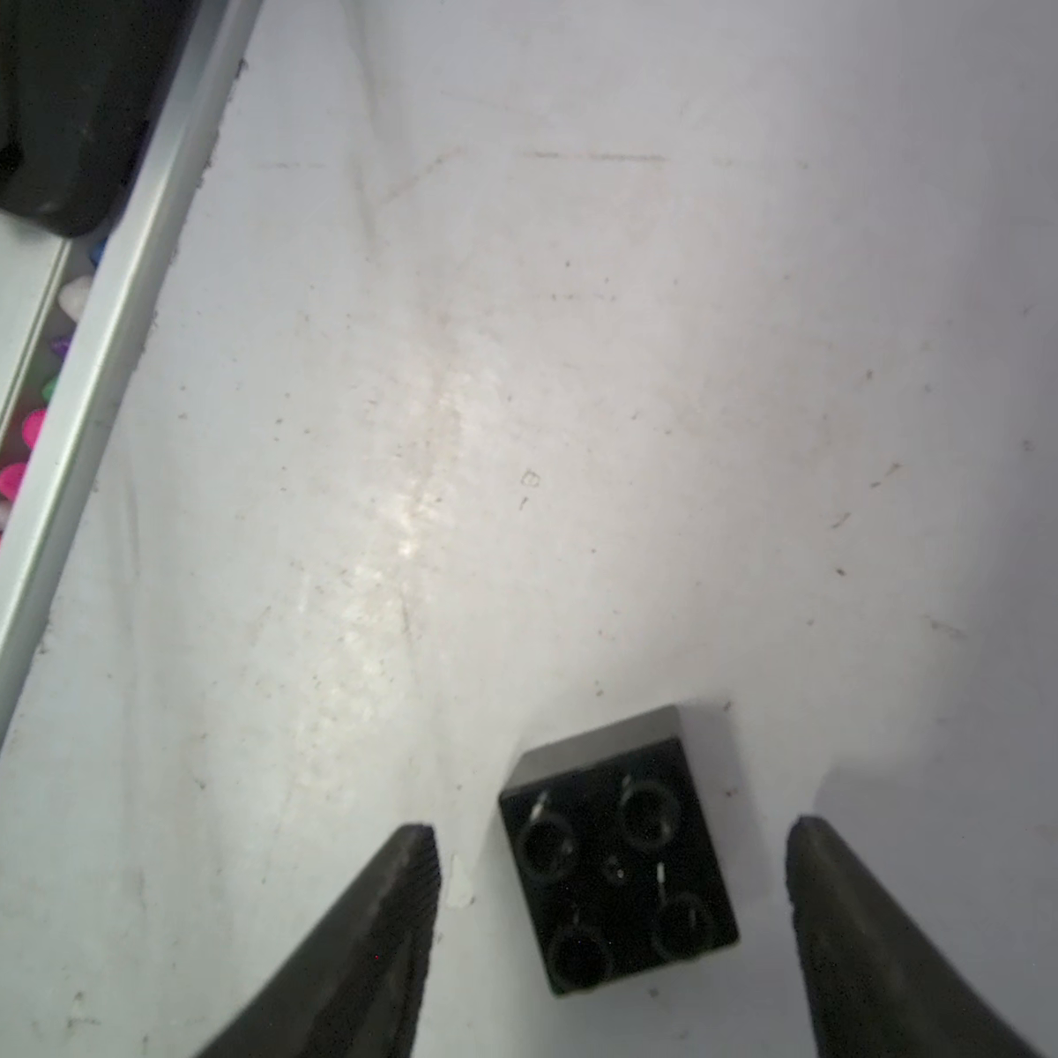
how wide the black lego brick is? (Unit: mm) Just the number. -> 31
